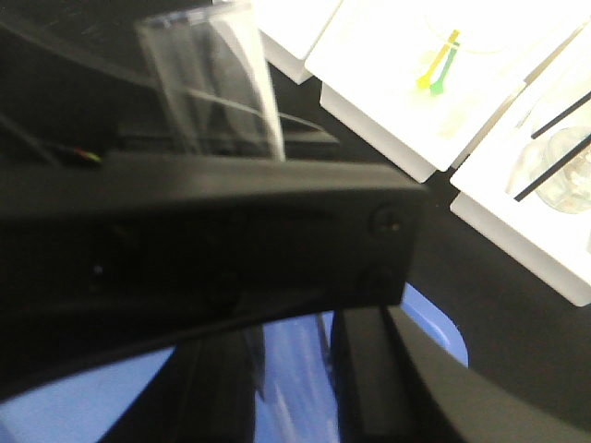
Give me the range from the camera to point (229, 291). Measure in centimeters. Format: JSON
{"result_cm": 6.4}
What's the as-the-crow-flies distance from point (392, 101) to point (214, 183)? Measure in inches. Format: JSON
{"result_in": 16.1}
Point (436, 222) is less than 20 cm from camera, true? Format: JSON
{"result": false}
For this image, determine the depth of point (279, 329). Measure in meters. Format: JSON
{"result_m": 0.108}
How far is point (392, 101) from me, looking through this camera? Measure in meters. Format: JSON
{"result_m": 0.444}
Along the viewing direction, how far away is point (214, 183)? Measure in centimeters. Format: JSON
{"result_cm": 6.2}
